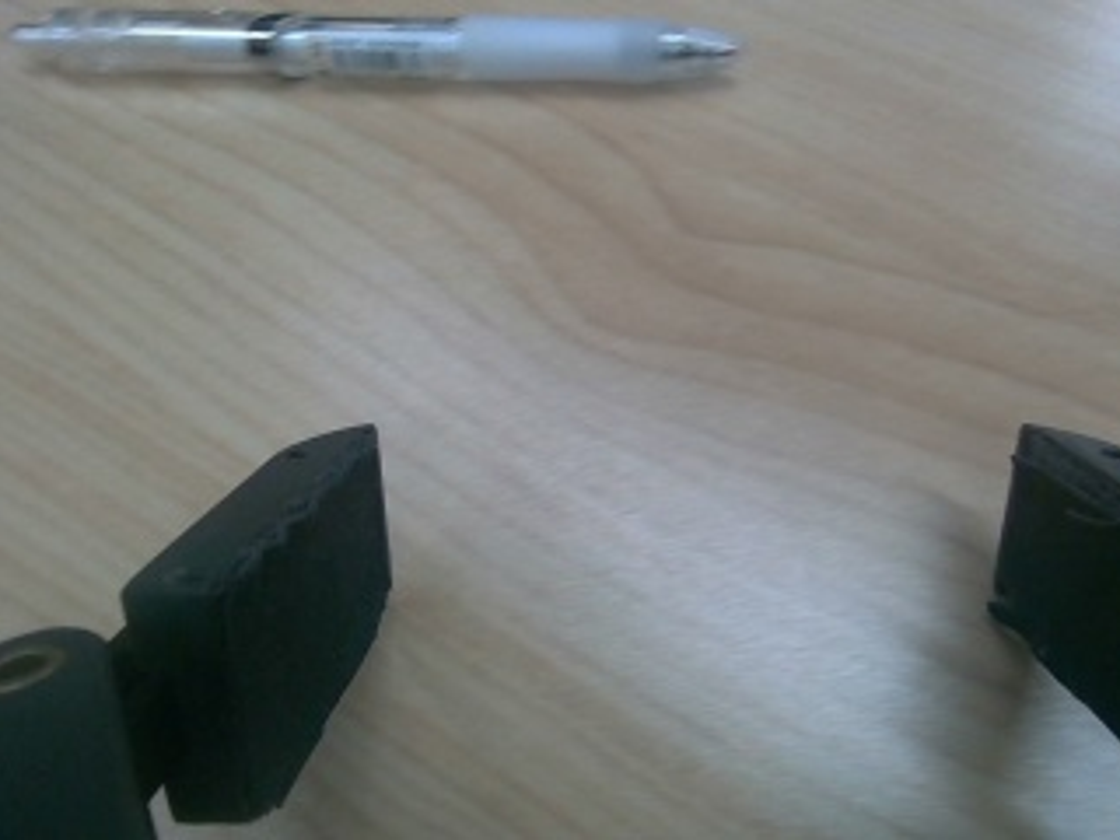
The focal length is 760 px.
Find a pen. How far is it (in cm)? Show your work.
Pixel: (376, 47)
Opposite edges: (12, 40), (736, 53)
Span in the image = √((736 − 12)² + (53 − 40)²) = 724 px
Physical span ≈ 14.9 cm
Distance = focal length × physical span ÷ span in the image = 760 × 14.9 ÷ 724 = 15.6 cm
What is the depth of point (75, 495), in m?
0.113
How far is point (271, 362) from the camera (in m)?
0.124
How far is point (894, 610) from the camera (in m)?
0.102
